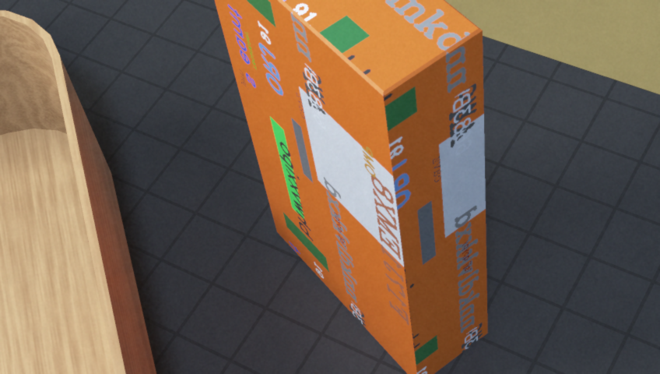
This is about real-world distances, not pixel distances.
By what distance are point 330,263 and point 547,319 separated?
8.8 cm

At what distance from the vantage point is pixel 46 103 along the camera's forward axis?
0.534 m

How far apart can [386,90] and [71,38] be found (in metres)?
0.310

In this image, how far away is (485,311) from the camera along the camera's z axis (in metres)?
0.450

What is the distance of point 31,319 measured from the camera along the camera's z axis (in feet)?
1.609

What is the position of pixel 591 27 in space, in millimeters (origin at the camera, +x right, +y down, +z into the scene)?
(323, -196, 1463)

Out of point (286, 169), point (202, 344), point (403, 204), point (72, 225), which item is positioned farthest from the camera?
point (72, 225)

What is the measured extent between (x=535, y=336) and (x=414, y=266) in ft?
0.308

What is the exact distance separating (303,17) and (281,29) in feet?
0.064

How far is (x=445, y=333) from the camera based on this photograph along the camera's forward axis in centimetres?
44.0

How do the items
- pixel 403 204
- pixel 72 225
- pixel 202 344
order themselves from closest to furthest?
pixel 403 204, pixel 202 344, pixel 72 225

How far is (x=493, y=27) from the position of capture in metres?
1.482

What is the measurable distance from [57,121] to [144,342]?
131mm

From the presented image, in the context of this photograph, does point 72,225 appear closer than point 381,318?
No

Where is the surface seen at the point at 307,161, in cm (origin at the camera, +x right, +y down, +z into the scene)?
(-0.8, -0.9, 41.1)

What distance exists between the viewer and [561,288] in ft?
1.555

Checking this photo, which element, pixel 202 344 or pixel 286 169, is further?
pixel 202 344

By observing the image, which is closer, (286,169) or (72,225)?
(286,169)

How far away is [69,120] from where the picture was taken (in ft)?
1.483

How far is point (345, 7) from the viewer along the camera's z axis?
339 mm

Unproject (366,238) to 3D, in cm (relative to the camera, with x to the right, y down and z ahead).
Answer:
(1.2, 1.8, 40.4)

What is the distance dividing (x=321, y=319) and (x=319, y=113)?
132 mm

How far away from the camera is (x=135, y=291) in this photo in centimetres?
48.9
